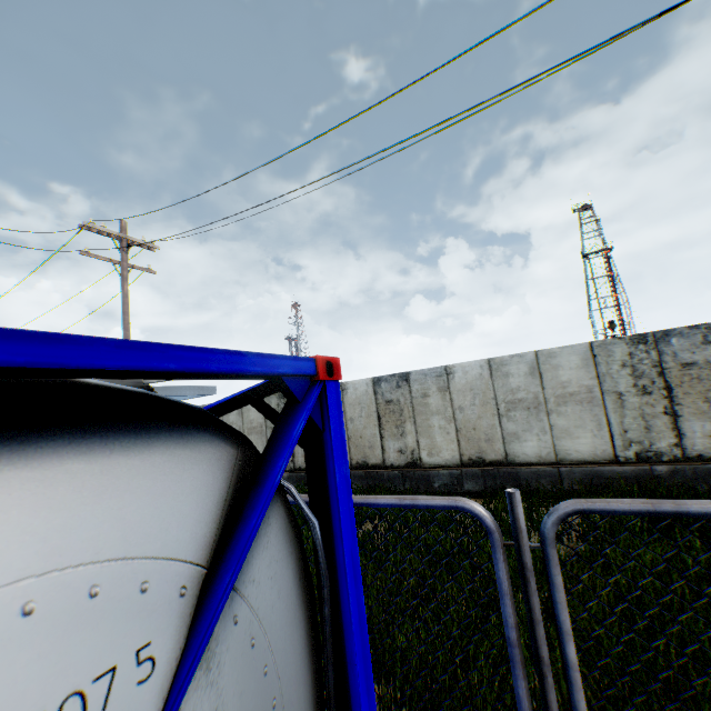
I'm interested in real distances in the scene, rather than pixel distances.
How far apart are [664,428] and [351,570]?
937cm

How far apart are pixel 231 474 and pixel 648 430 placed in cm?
991

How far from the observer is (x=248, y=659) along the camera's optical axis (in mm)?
1298

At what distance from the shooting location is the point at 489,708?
2.75 meters

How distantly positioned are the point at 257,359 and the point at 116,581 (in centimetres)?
84

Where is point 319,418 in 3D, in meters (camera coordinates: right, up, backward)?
(-0.19, -0.33, -1.89)

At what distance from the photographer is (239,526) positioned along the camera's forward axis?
134 centimetres

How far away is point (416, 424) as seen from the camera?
35.8 feet

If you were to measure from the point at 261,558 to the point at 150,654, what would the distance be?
543 millimetres

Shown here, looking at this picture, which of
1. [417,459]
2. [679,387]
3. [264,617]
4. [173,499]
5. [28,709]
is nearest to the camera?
[28,709]

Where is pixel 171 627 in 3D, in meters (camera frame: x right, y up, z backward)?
(-0.56, -0.82, -1.08)

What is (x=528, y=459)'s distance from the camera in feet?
30.6

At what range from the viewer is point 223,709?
1.15 meters

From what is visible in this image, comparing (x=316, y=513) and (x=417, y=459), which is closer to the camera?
(x=316, y=513)

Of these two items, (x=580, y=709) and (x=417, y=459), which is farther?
(x=417, y=459)

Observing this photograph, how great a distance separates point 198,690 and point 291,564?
65 centimetres

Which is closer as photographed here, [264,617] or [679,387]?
[264,617]

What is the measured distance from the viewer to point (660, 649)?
3289mm

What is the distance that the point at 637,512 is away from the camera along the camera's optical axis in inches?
60.4

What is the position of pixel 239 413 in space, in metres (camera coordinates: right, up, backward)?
(-4.79, -2.40, -14.66)

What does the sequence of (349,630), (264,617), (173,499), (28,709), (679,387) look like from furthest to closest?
(679,387) > (349,630) > (264,617) > (173,499) > (28,709)

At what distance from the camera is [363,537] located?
24.5 feet

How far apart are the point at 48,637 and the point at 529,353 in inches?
402
